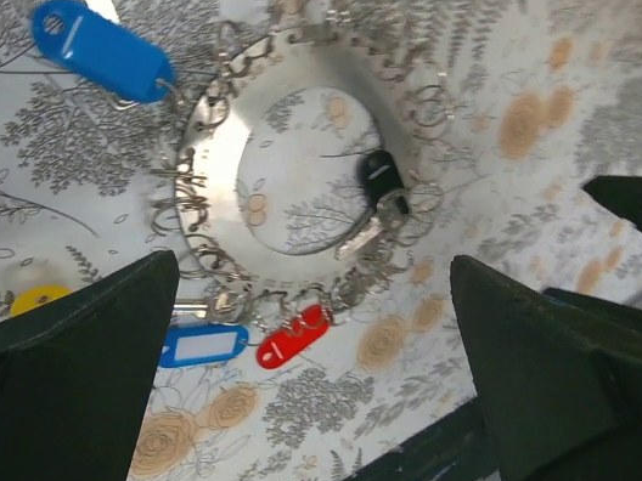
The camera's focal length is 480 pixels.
Measuring the small blue tag at (73, 35)'s sideways offset from the gripper along the camera's right-to-left axis, is it negative or positive?
a. positive b. negative
Answer: a
Pushing the small blue tag at (73, 35) in a straight line until it touches the red tag at (283, 343): which way does the small blue tag at (73, 35) travel in the camera's view, right or left?
a. right b. left
Answer: a
